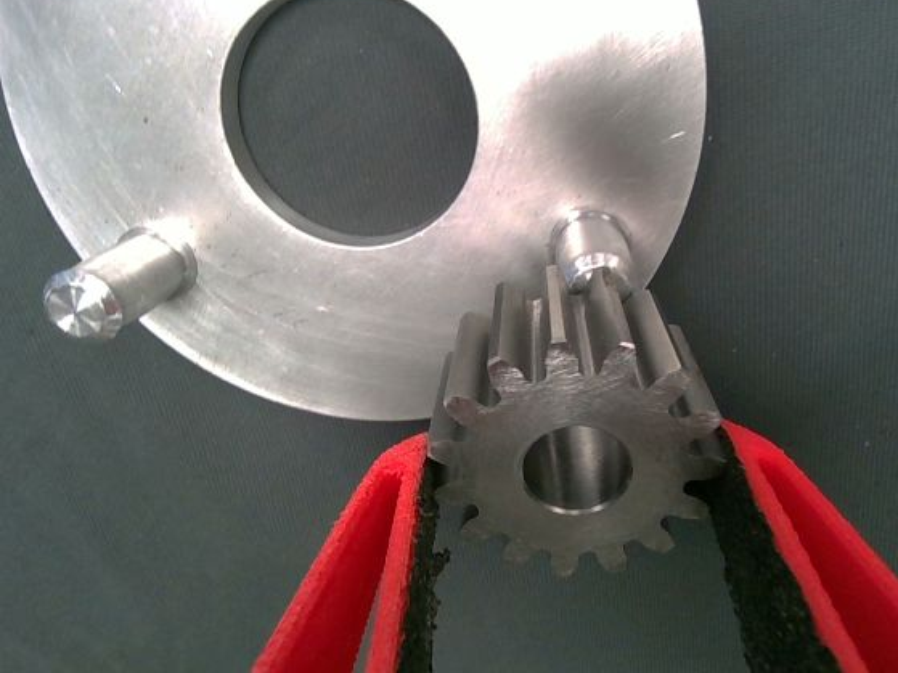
[request] If this photo were mirrored horizontally, would the planetary gear appear to the right or left of the disc? Answer in JSON.
[reply] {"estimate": "left"}
[request] Which image half, left or right, should the arm drop a lid in so it is on the other side from the disc? Answer in JSON.
[reply] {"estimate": "right"}
[request] With pixel rows counted downward from the top edge, which has the larger row number, the disc or the planetary gear? Answer in JSON.
[reply] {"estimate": "the planetary gear"}
[request] Sorting the disc and the planetary gear by pixel row counted from the top, largest first, which ends up first in the list: the planetary gear or the disc? Answer in JSON.
[reply] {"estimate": "the planetary gear"}
